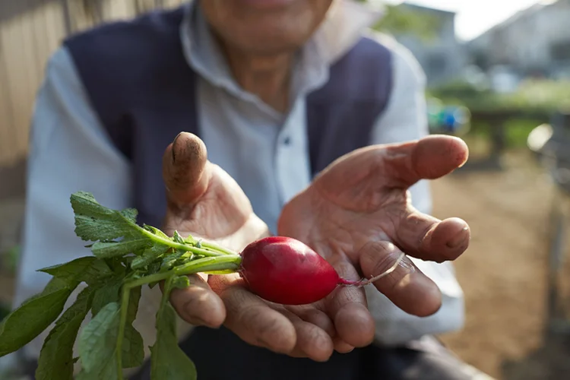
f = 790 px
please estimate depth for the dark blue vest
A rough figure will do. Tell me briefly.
0.91 m.
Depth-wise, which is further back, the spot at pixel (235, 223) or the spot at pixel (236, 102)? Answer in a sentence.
The spot at pixel (236, 102) is further.
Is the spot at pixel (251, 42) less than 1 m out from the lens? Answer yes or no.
Yes
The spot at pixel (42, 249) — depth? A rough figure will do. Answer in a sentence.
The spot at pixel (42, 249) sits about 0.89 m away.
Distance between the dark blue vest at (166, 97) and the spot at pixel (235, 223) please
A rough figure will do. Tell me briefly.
Somewhere around 0.29 m.
